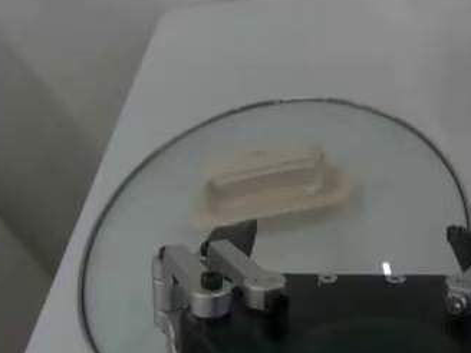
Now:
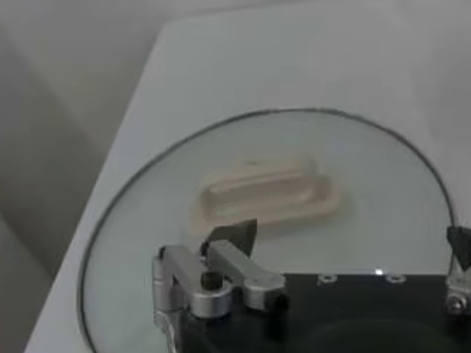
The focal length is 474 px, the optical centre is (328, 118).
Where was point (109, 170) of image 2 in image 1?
[109, 164]
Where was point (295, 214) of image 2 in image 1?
[302, 206]
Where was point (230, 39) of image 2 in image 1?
[230, 30]
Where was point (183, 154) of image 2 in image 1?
[184, 147]
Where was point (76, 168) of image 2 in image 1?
[74, 165]
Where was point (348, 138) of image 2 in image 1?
[354, 127]
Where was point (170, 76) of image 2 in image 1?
[169, 68]
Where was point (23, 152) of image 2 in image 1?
[20, 150]
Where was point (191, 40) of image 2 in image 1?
[190, 32]
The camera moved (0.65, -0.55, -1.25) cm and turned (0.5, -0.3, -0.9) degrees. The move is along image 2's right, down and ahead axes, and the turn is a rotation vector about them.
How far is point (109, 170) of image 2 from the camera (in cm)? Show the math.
In image 1: (109, 164)
Lens distortion: small
With the camera's turn undone = (109, 164) rotated by (-0.5, 0.3, 0.9) degrees = (111, 165)
Disparity in y = 165 - 170 = -5 px, too small to triangulate
Depth ~ 42.0 cm
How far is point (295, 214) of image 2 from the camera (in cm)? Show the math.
In image 1: (302, 206)
Lens distortion: small
With the camera's turn undone = (302, 206) rotated by (-0.5, 0.3, 0.9) degrees = (303, 210)
Disparity in x = 303 - 295 = 8 px, too small to triangulate
Depth ~ 32.6 cm
